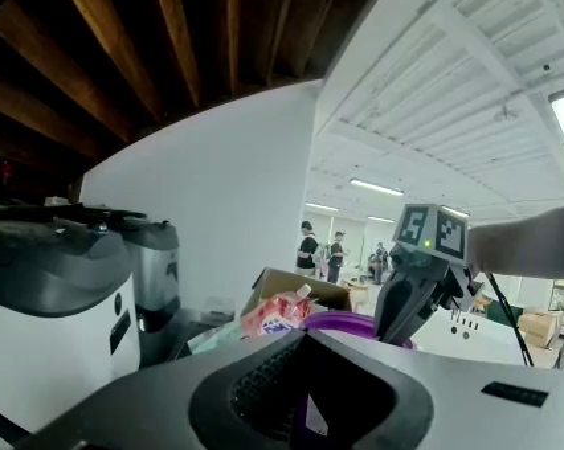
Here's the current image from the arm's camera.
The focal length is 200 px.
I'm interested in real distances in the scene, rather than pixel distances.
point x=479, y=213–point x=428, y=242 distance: 573 cm
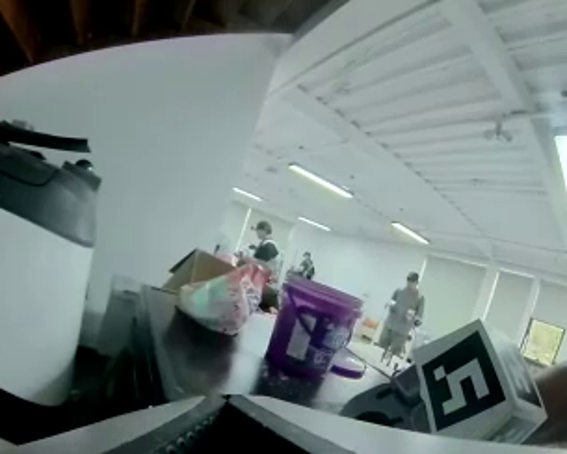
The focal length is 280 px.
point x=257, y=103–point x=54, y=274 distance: 177 cm
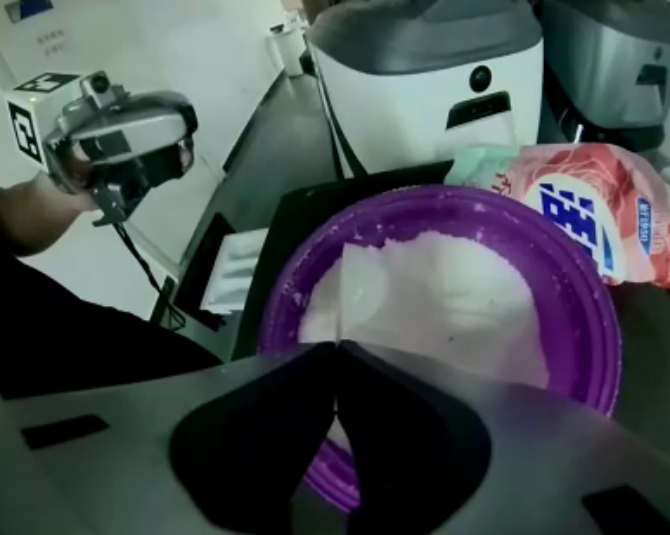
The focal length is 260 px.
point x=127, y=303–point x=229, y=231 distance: 139 cm
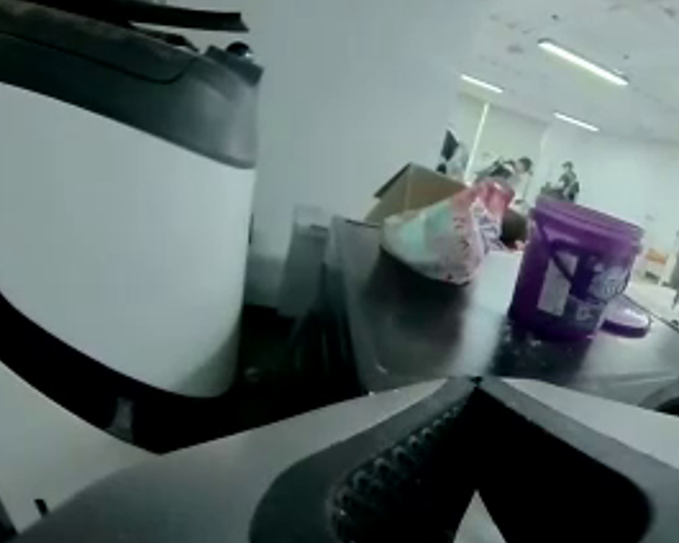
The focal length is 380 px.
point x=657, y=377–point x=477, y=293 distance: 28 cm
